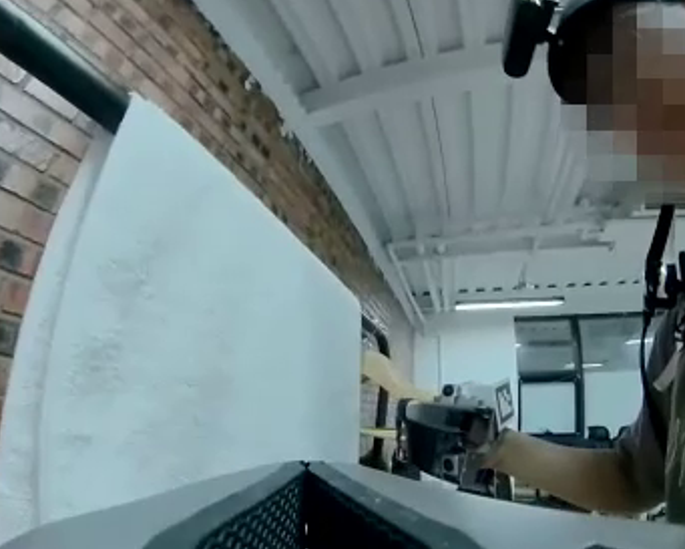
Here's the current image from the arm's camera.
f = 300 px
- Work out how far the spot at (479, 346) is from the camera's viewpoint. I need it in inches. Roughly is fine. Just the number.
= 157
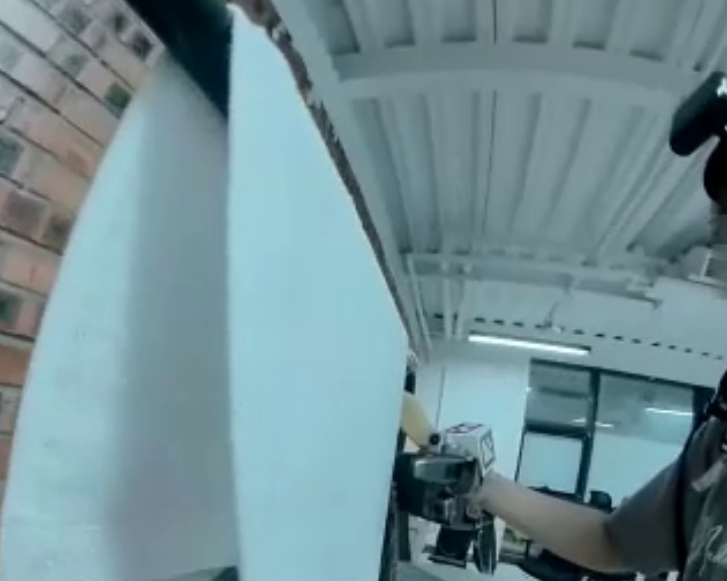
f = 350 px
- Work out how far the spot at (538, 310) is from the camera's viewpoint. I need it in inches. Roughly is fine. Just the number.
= 146
